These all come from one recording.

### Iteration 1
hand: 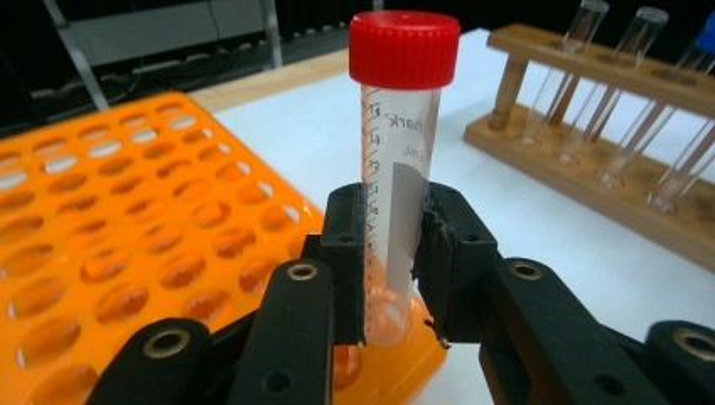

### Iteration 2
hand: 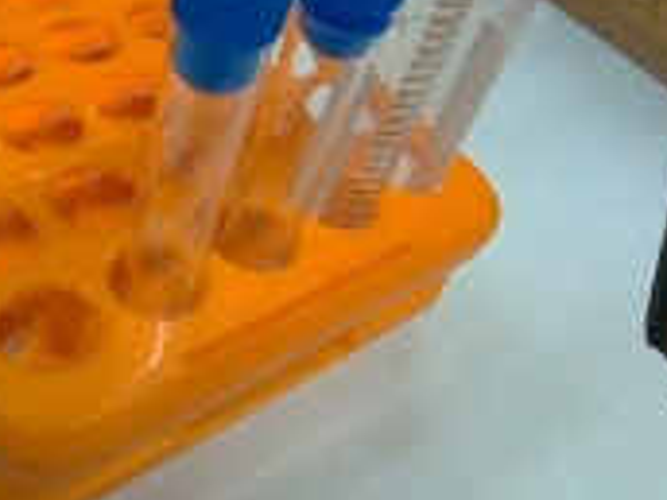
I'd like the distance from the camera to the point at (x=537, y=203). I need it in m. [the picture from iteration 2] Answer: The camera is 0.273m from the point at (x=537, y=203).
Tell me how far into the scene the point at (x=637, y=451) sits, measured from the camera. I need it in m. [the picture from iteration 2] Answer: Maybe 0.222m.
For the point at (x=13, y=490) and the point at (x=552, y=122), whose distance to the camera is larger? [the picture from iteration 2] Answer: The point at (x=552, y=122) sits farther back.
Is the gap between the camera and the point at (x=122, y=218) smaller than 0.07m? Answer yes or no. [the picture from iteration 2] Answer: no
